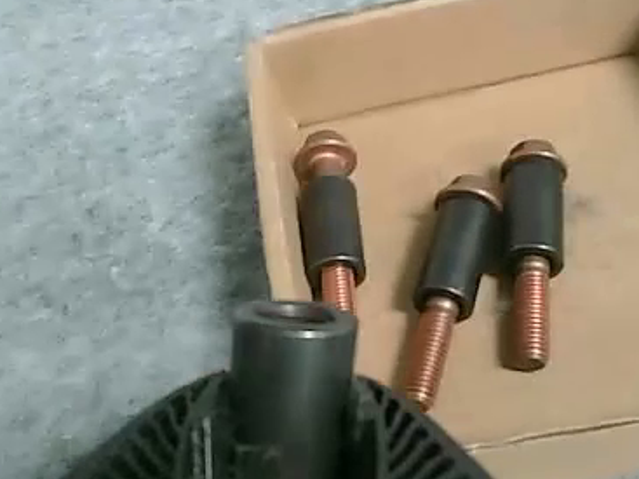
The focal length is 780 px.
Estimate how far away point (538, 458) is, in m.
0.175
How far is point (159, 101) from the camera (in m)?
0.308
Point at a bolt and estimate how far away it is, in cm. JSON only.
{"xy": [535, 171], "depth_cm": 23.6}
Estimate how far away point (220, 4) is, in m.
0.344
